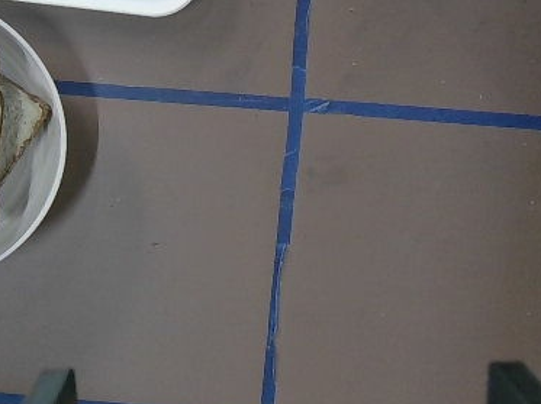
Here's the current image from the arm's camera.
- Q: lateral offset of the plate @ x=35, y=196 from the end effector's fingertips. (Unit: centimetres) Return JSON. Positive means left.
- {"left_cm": 14.9}
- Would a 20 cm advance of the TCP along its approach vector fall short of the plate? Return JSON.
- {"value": true}
